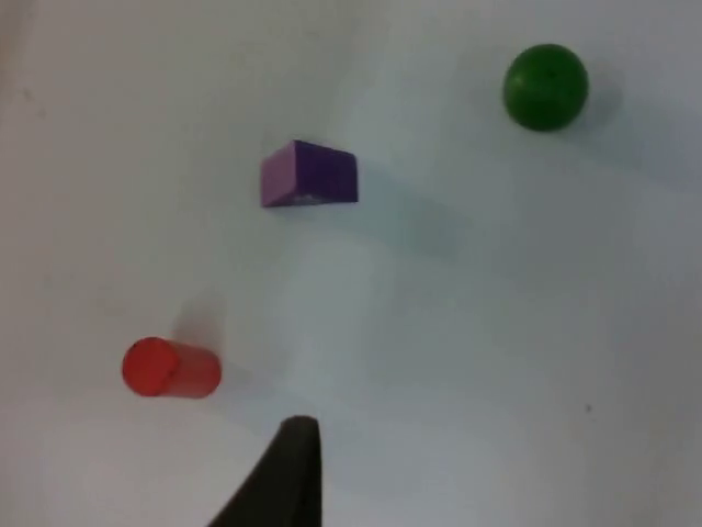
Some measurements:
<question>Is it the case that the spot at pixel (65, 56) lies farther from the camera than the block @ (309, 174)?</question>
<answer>yes</answer>
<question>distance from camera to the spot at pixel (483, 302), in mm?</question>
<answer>Depth: 364 mm.</answer>
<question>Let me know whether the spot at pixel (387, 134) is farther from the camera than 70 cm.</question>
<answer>no</answer>
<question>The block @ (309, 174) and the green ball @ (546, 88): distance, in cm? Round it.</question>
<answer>That's roughly 13 cm.</answer>
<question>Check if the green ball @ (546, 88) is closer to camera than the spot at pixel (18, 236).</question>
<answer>yes</answer>
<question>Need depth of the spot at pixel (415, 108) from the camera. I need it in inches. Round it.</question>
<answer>About 15 in.</answer>
